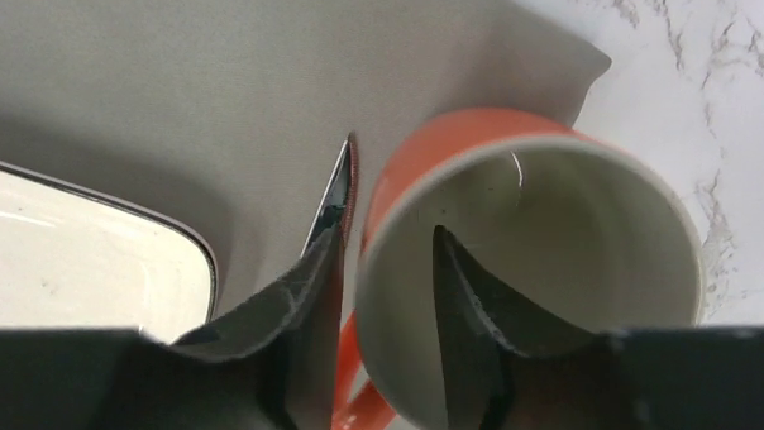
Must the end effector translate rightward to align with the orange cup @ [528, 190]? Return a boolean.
True

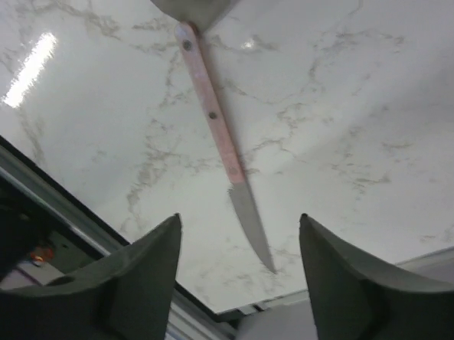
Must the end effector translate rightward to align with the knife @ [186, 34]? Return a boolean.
False

